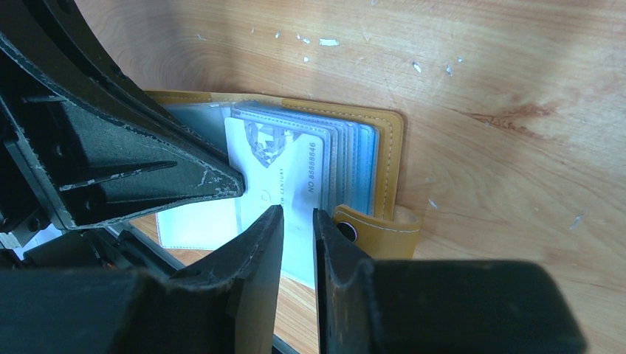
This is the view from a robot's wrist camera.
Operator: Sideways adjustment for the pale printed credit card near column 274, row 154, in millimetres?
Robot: left 11
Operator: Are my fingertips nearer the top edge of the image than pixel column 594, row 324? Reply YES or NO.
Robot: YES
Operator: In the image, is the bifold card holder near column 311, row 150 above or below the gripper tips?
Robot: above
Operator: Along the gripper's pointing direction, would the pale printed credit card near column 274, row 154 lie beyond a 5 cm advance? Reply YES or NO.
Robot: NO
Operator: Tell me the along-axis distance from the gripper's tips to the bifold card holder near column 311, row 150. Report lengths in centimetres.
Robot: 1.6
